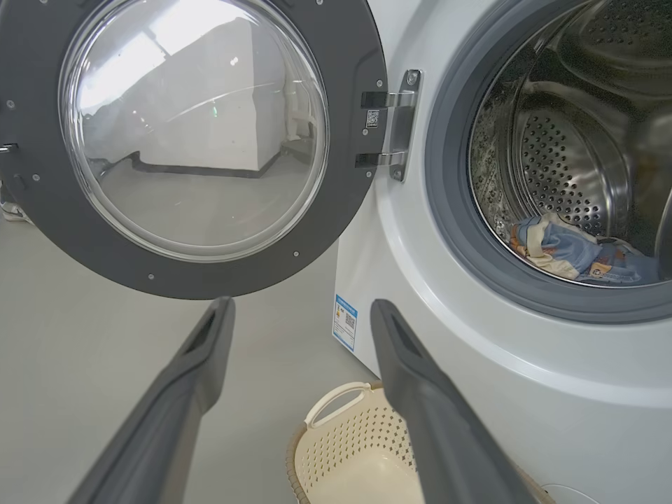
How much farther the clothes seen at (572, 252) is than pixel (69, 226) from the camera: 10 cm.
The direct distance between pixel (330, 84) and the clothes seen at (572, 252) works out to 35 cm.
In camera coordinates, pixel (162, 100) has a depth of 31 cm.
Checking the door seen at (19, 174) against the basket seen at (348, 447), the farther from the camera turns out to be the basket.
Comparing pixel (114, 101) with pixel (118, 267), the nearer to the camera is pixel (114, 101).
